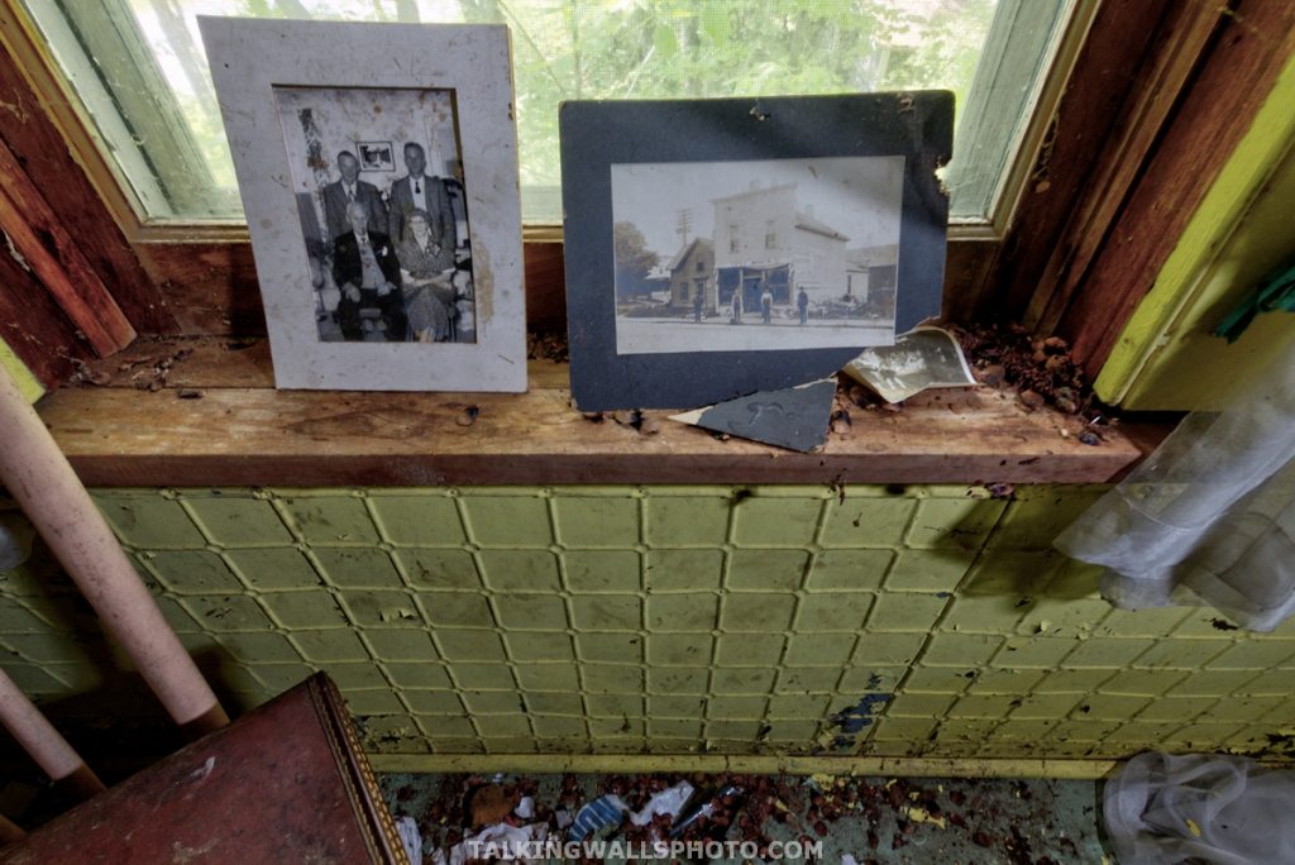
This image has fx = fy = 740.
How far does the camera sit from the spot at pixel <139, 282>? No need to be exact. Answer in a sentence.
The spot at pixel <139, 282> has a depth from the camera of 21 inches.

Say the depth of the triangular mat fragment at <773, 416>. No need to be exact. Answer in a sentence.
The camera depth at the triangular mat fragment at <773, 416> is 19 inches.

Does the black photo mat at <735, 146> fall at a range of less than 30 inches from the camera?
Yes

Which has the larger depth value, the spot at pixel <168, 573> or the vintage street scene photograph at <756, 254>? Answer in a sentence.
Of the spot at pixel <168, 573> and the vintage street scene photograph at <756, 254>, the camera is farther from the spot at pixel <168, 573>.

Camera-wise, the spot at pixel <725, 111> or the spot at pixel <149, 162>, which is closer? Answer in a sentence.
Of the two, the spot at pixel <725, 111> and the spot at pixel <149, 162>, the one nearest the camera is the spot at pixel <725, 111>.

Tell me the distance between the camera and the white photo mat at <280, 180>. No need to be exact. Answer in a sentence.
From the lens, the white photo mat at <280, 180> is about 18 inches away.

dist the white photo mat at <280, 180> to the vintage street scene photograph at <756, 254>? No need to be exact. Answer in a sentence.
The vector from the white photo mat at <280, 180> to the vintage street scene photograph at <756, 254> has a length of 12 inches.

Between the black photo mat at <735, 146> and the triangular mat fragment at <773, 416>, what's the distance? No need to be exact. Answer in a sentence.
The straight-line distance between the black photo mat at <735, 146> and the triangular mat fragment at <773, 416> is 7 inches.

